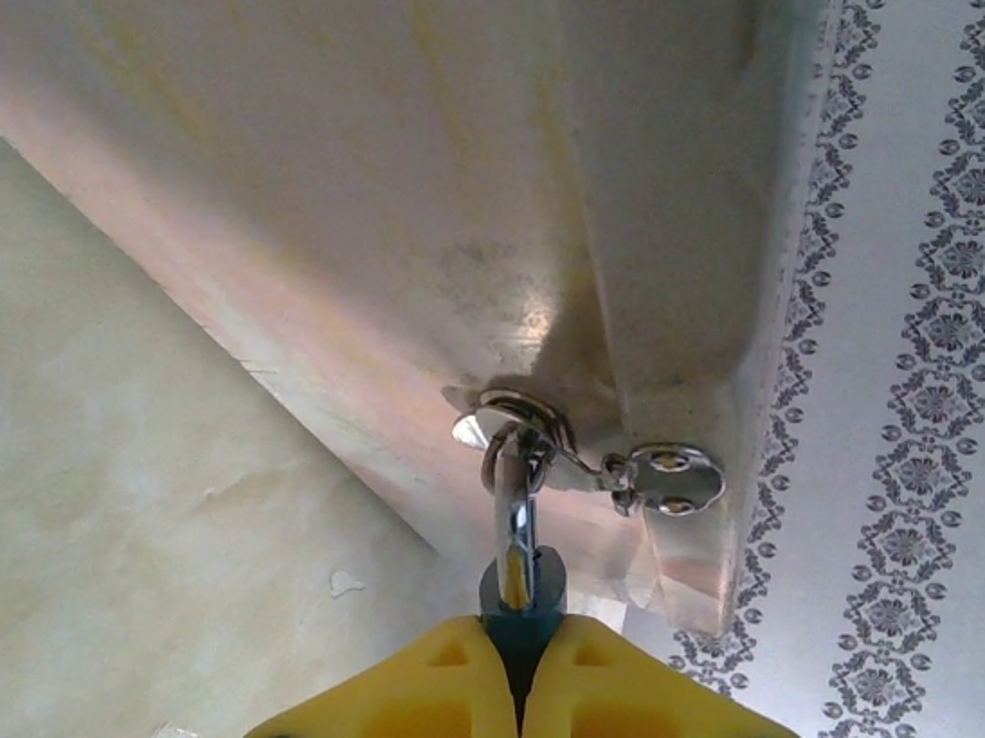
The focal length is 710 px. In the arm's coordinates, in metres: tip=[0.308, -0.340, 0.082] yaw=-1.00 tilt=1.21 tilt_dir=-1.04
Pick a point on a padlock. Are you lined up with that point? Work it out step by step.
Padlock: at (519, 548)
Going straight down, the gripper lands at: (143, 547)
Error right in the picture ≈ 0.007 m
Error up in the picture ≈ 0.013 m
Picture right, in the arm's axes = (cos(yaw), sin(yaw)) = (cos(-1.00), sin(-1.00)) = (0.540, -0.841)
Picture up, in the arm's axes = (-sin(yaw), cos(yaw)) = (0.841, 0.540)
Move = error right × picture right + error up × picture up = 0.007 × (0.540, -0.841) + 0.013 × (0.841, 0.540) = (0.015, 0.001) m
Goal = tip + move = (0.308, -0.340) + (0.015, 0.001) = (0.323, -0.339) m
Length of the move = √(0.015² + 0.001²) = 0.015 m
Lined up (within 0.02 m)? 0.015 < 0.02, so yes
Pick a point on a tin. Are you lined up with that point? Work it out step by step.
Tin: at (400, 146)
Going straight down, the gripper lands at: (143, 547)
Error right in the picture ≈ -0.002 m
Error up in the picture ≈ 0.065 m
Picture right, in the arm's axes = (cos(yaw), sin(yaw)) = (cos(-1.00), sin(-1.00)) = (0.540, -0.841)
Picture up, in the arm's axes = (-sin(yaw), cos(yaw)) = (0.841, 0.540)
Move = error right × picture right + error up × picture up = -0.002 × (0.540, -0.841) + 0.065 × (0.841, 0.540) = (0.054, 0.037) m
Goal = tip + move = (0.308, -0.340) + (0.054, 0.037) = (0.362, -0.303) m
Length of the move = √(0.054² + 0.037²) = 0.065 m
Lined up (within 0.02 m)? 0.065 ≥ 0.02, so no
